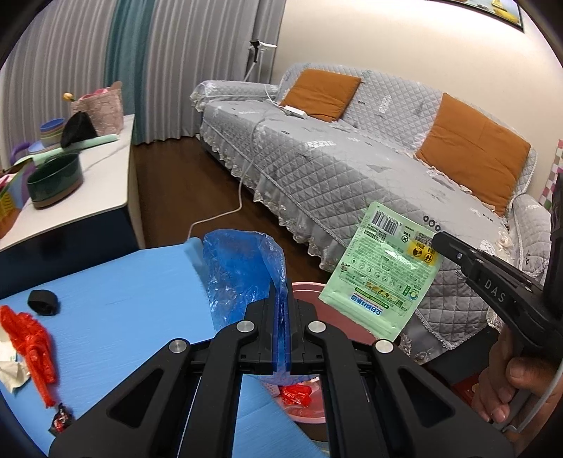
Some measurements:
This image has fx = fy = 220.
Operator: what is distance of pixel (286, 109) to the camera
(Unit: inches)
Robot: 45.8 inches
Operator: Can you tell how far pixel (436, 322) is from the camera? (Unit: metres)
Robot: 0.402 metres
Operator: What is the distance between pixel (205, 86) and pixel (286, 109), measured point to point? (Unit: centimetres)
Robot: 69.0 centimetres
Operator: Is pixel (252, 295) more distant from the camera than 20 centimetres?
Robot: nope
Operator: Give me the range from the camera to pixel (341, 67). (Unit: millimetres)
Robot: 1143 millimetres
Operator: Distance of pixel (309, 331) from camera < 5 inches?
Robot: yep
